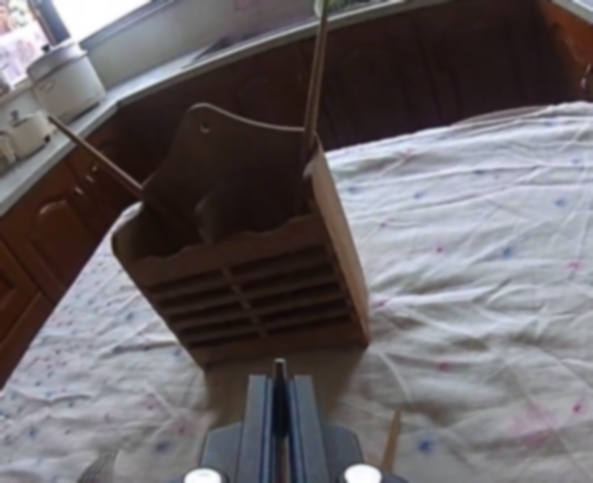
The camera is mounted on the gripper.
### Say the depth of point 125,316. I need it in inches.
The camera is 18.6 inches from point 125,316.

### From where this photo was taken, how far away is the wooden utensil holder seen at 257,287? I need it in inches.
Roughly 12.1 inches.

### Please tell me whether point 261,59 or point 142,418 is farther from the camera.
The more distant is point 261,59.

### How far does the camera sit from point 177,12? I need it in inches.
That's 73.4 inches.

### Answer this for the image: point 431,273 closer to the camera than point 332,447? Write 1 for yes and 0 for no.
0

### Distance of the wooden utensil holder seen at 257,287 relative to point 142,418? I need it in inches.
~6.1 inches

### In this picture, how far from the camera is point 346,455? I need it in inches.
It's roughly 3.4 inches from the lens.

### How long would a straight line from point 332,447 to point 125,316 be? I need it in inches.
Looks like 16.9 inches.

